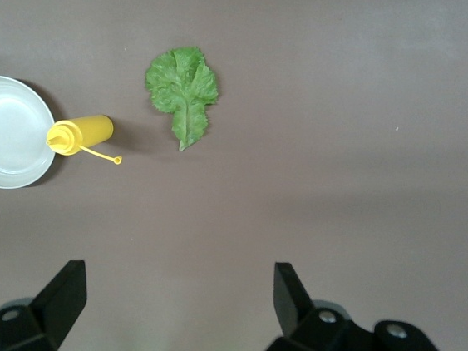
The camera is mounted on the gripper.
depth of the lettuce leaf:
536 mm
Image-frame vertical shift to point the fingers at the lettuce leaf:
Up
